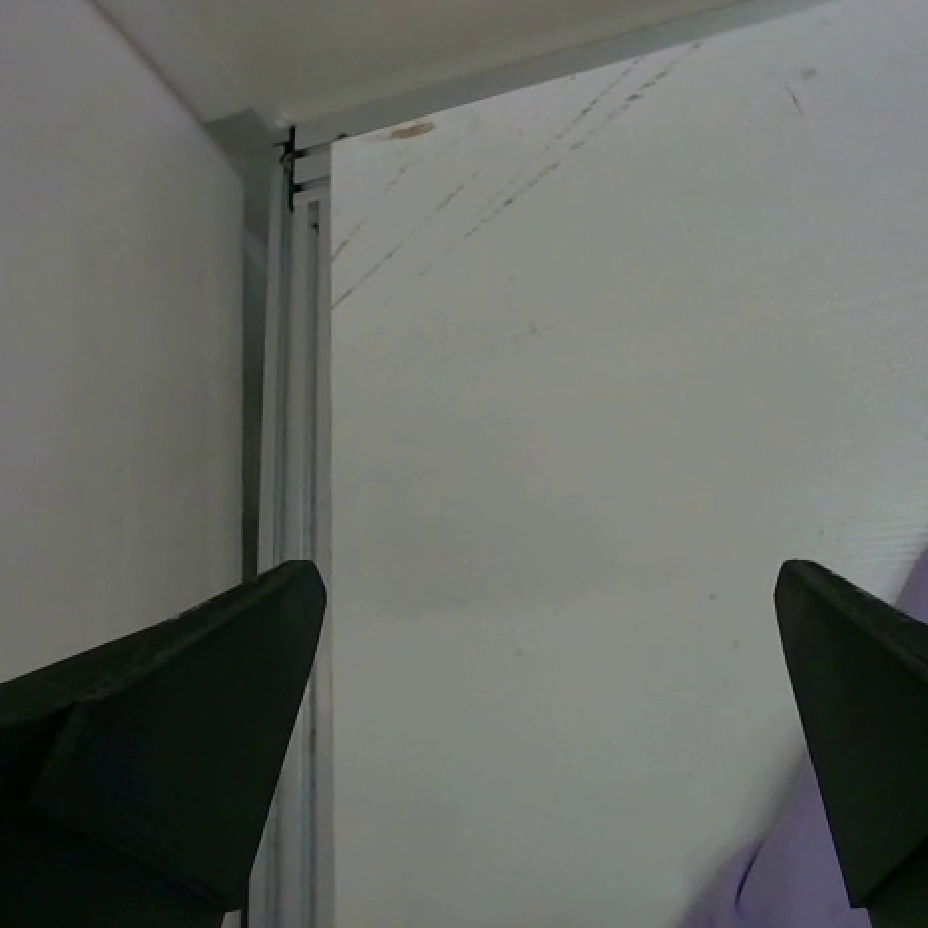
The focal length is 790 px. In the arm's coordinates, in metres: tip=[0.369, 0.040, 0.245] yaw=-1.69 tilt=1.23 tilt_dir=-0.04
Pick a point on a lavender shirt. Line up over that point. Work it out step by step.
Lavender shirt: at (856, 844)
Spot straight below the gripper: (671, 692)
Error right in the image ~ 0.050 m
Error up in the image ~ -0.044 m
Image right, in the arm's axes = (cos(yaw), sin(yaw)) = (cos(-1.69), sin(-1.69)) = (-0.119, -0.993)
Image up, in the arm's axes = (-sin(yaw), cos(yaw)) = (0.993, -0.119)
Move = error right * image right + error up * image up = 0.050 * (-0.119, -0.993) + (-0.044) * (0.993, -0.119) = (-0.050, -0.044) m
New position = tip + move = (0.369, 0.040) + (-0.050, -0.044) = (0.319, -0.004) m
Length of the move = sqrt((-0.050)**2 + (-0.044)**2) = 0.067 m
Lined up before moving (within 0.02 m)? 0.067 >= 0.02, so no
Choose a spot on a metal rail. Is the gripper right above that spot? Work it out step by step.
Metal rail: at (288, 402)
Spot straight below the gripper: (671, 692)
Error right in the image ~ -0.224 m
Error up in the image ~ 0.175 m
Image right, in the arm's axes = (cos(yaw), sin(yaw)) = (cos(-1.69), sin(-1.69)) = (-0.119, -0.993)
Image up, in the arm's axes = (-sin(yaw), cos(yaw)) = (0.993, -0.119)
Move = error right * image right + error up * image up = -0.224 * (-0.119, -0.993) + 0.175 * (0.993, -0.119) = (0.200, 0.202) m
New position = tip + move = (0.369, 0.040) + (0.200, 0.202) = (0.569, 0.242) m
Length of the move = sqrt(0.200**2 + 0.202**2) = 0.284 m
Lined up (within 0.02 m)? 0.284 >= 0.02, so no
